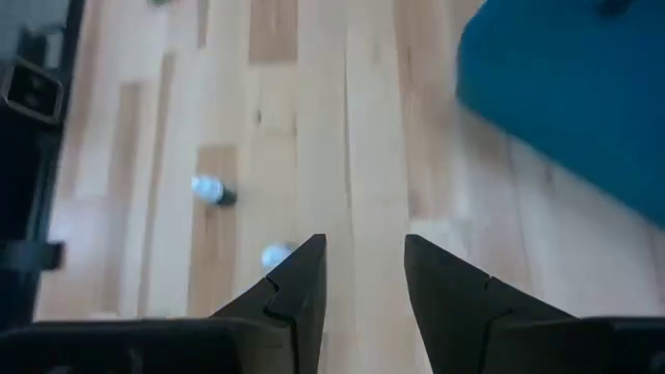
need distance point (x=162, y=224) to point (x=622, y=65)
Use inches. 15.2
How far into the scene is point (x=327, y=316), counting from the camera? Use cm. 24.8
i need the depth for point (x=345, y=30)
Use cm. 29.9
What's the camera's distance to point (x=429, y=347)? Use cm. 8.7
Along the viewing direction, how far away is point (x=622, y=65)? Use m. 0.253
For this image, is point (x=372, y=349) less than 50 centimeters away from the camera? yes
